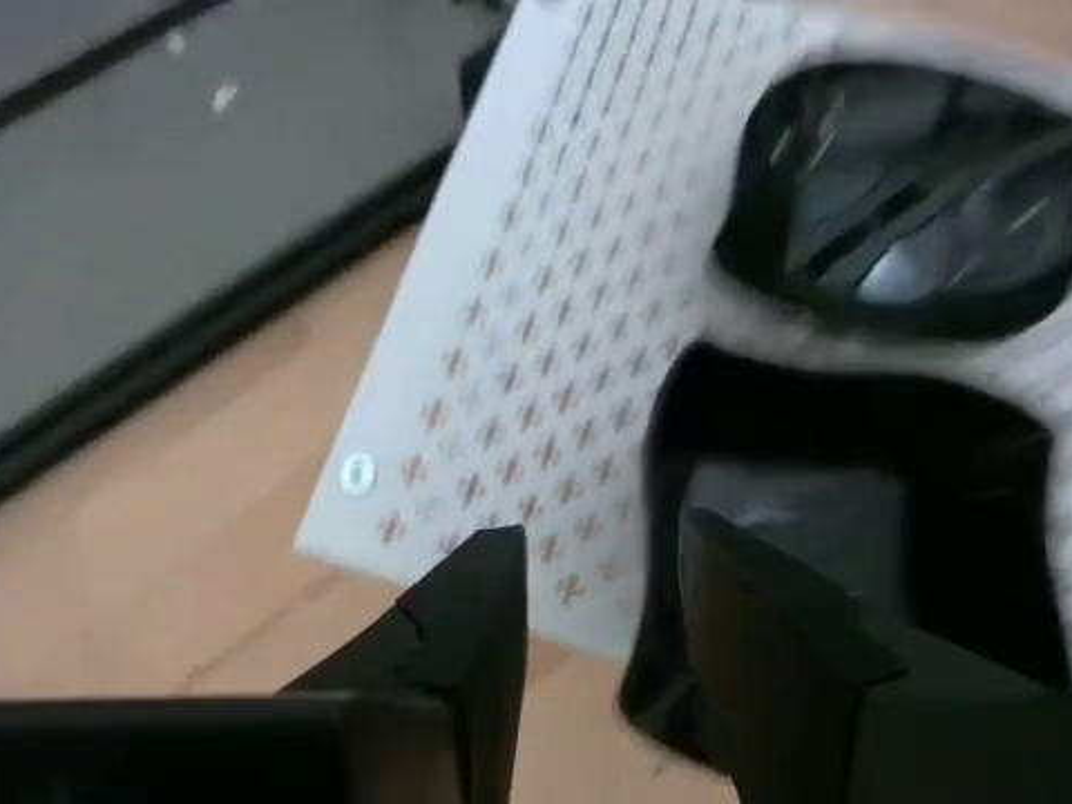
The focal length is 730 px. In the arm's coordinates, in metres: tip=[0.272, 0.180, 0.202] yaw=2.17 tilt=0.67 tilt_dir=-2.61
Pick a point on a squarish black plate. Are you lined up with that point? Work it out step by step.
Squarish black plate: at (858, 514)
Going straight down, the gripper lands at: (556, 581)
Gap right in the picture ≈ 0.066 m
Gap up in the picture ≈ 0.012 m
Picture right, in the arm's axes = (cos(yaw), sin(yaw)) = (cos(2.17), sin(2.17)) = (-0.564, 0.826)
Picture up, in the arm's axes = (-sin(yaw), cos(yaw)) = (-0.826, -0.564)
Move = gap right × picture right + gap up × picture up = 0.066 × (-0.564, 0.826) + 0.012 × (-0.826, -0.564) = (-0.047, 0.048) m
Goal = tip + move = (0.272, 0.180) + (-0.047, 0.048) = (0.225, 0.228) m
Distance to move = √((-0.047)² + 0.048²) = 0.067 m
Lined up (within 0.02 m)? 0.067 ≥ 0.02, so no
